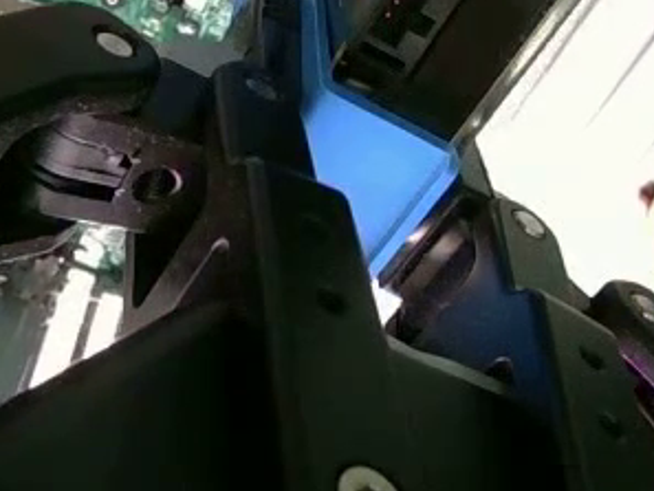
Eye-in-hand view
> Which is at a greater distance from the camera, pixel x=613, y=148 or pixel x=511, y=340?
Pixel x=613, y=148.
> Pixel x=93, y=166 or pixel x=430, y=53, farther from camera?
Pixel x=430, y=53.
> Which is further into the scene, pixel x=201, y=230 or pixel x=456, y=181?
Pixel x=456, y=181.
> Pixel x=428, y=366 is how far from the camera? No need to be exact.
9 cm.
> Give an estimate of the distance between pixel x=428, y=366 and pixel x=93, y=166. No need to be exact.
5 cm.
> Next, the distance between pixel x=456, y=181 and pixel x=201, y=230. No need to be exact.
5 cm.
> How far does pixel x=613, y=148 sit from pixel x=511, y=340? No need to be exact.
42 cm.
